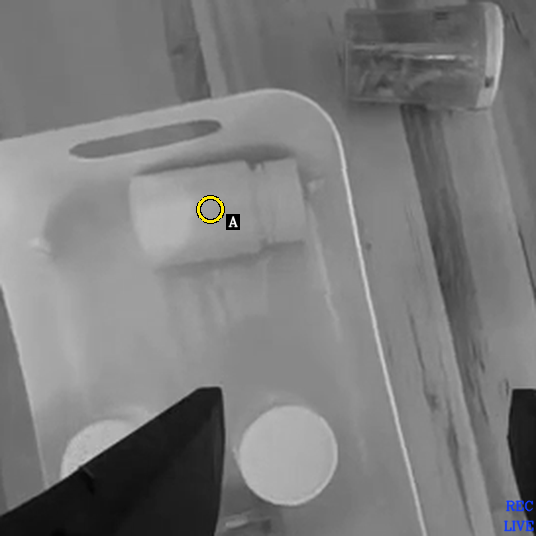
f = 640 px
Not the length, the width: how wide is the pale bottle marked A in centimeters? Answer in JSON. {"value_cm": 4.2}
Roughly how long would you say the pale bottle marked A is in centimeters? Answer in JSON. {"value_cm": 7.3}
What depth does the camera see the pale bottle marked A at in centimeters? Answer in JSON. {"value_cm": 27.1}
